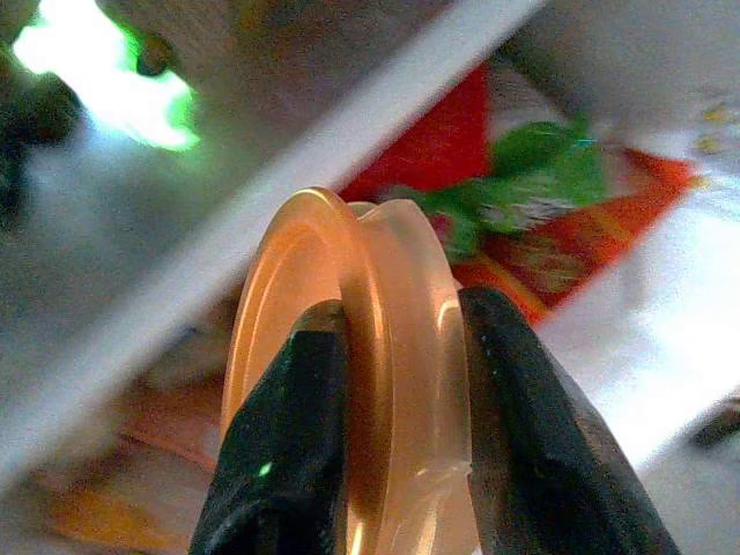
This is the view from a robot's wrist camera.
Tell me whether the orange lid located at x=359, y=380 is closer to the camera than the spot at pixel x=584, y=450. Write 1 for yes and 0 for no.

0

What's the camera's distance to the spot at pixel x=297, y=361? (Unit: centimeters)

Approx. 7.3 centimeters.

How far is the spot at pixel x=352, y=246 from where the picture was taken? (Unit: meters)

Approx. 0.095 meters.

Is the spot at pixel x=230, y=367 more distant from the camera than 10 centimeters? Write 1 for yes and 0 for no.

1

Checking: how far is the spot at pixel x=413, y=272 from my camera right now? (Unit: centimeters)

Approx. 9.2 centimeters.

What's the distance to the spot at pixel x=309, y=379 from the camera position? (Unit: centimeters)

Approx. 6.9 centimeters.

